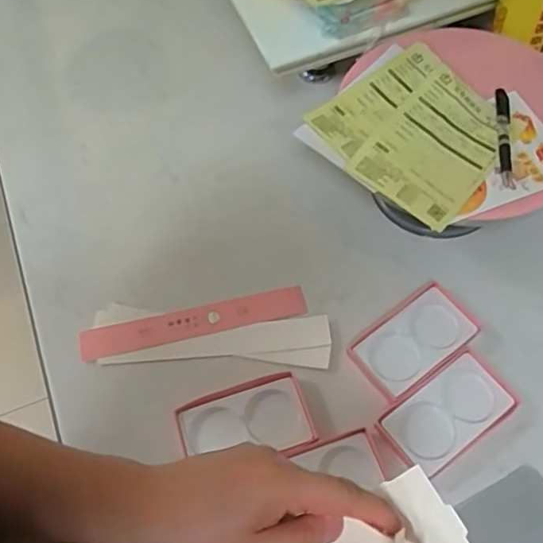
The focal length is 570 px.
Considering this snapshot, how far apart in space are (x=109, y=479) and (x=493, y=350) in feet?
1.66

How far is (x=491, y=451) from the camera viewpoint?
2.085ft

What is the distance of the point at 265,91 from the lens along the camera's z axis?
889 mm

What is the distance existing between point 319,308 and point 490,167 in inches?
10.14

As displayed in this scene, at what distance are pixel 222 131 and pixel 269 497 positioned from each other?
62.8 centimetres

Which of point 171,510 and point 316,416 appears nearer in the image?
point 171,510

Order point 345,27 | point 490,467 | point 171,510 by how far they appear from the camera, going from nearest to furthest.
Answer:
point 171,510 → point 490,467 → point 345,27

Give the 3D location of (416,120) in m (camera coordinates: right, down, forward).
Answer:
(0.167, -0.173, 0.657)

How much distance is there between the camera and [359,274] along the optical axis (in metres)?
0.74

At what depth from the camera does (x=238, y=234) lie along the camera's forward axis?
2.532ft

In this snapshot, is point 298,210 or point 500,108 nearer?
point 500,108

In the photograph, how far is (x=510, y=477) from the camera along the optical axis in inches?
24.48

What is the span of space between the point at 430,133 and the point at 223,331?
1.103 feet

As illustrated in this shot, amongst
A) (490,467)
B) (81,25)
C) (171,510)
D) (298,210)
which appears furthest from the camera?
(81,25)

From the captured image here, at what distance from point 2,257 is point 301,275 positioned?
1.20 metres

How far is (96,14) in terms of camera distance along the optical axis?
983mm

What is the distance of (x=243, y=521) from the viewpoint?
0.32 meters

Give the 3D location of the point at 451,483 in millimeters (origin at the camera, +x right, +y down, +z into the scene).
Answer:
(194, 230, 622)

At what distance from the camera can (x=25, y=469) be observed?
0.33 metres

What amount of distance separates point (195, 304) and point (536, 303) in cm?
42.2

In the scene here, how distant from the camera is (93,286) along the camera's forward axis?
73.3 centimetres

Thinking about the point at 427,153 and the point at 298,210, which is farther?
the point at 298,210

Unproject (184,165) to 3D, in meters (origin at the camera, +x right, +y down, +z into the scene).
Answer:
(-0.125, -0.151, 0.813)
